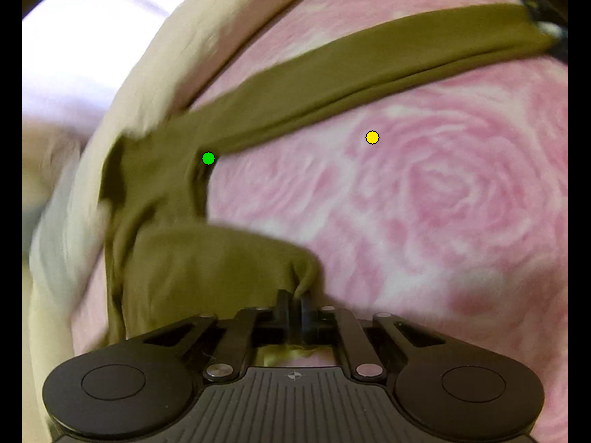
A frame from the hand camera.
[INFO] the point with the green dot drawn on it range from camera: 28.6 centimeters
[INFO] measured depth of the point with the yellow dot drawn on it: 18.0 centimeters
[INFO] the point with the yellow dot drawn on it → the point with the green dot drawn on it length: 19.6 centimeters
